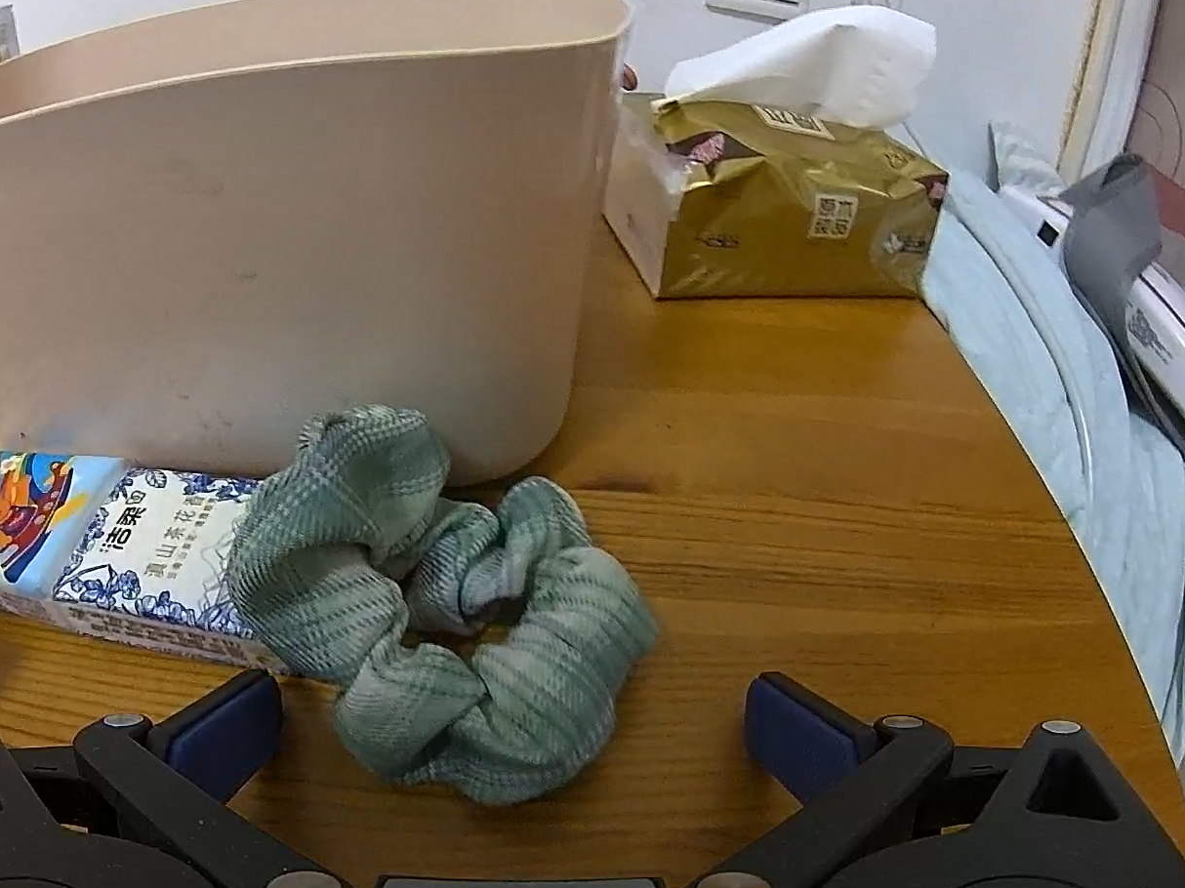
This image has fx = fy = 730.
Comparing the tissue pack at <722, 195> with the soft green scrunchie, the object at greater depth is the tissue pack.
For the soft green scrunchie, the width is 7.7 cm.
